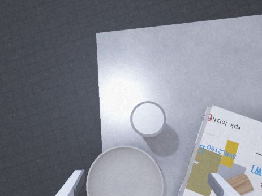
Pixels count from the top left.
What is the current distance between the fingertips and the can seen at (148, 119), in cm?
About 13.9 centimeters.
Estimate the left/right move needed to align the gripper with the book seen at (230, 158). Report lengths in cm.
Right: 17.6 centimeters.
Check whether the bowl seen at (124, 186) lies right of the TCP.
No.
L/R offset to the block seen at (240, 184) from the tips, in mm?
Right: 183 millimeters.
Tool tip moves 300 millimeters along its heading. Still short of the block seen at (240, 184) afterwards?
No.
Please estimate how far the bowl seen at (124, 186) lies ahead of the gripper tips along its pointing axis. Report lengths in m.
About 0.222 meters.
